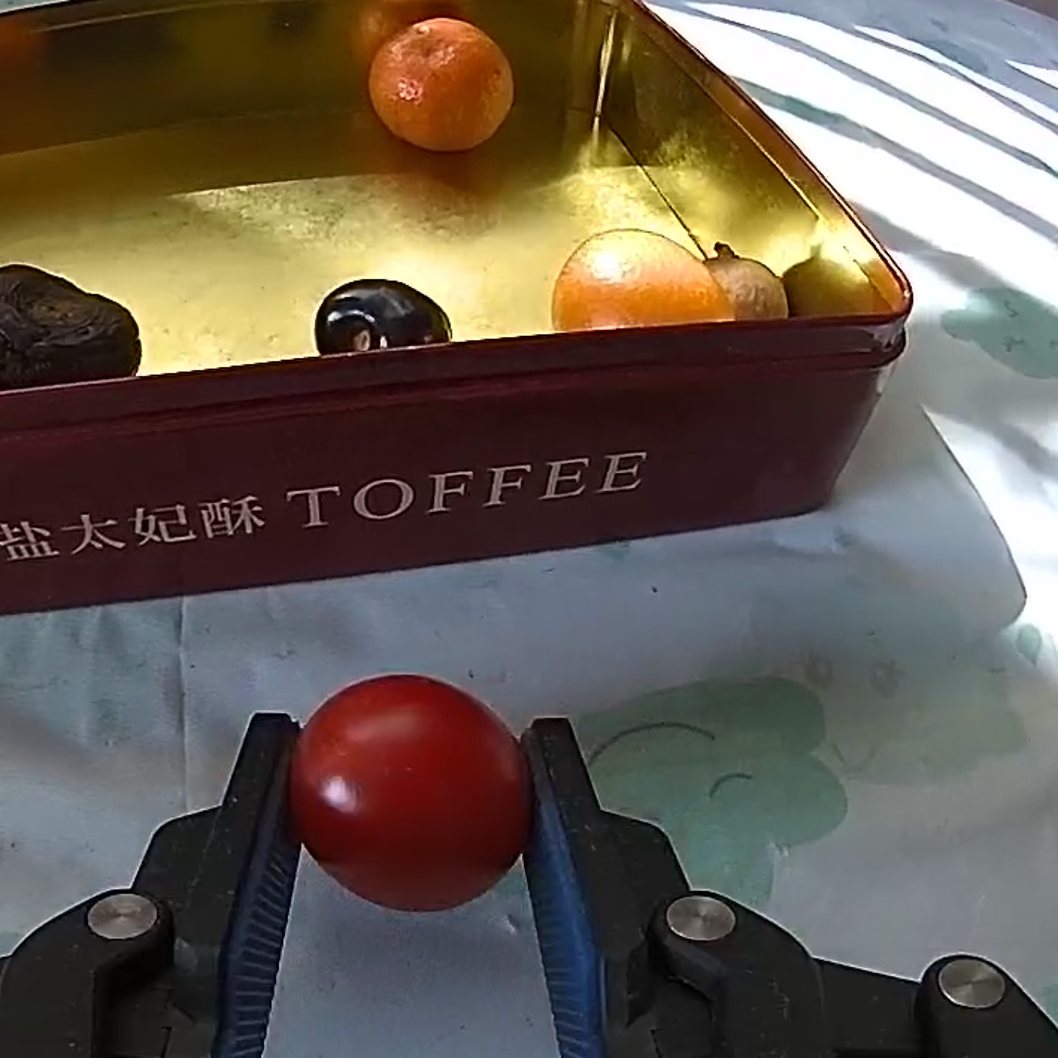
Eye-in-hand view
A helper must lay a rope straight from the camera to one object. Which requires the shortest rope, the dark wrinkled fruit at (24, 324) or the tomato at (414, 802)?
the tomato
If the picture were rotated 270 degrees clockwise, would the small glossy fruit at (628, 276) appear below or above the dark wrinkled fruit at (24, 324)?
above
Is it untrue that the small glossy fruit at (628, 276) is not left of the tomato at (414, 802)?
no
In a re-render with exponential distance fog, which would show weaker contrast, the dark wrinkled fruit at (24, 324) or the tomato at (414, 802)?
the dark wrinkled fruit
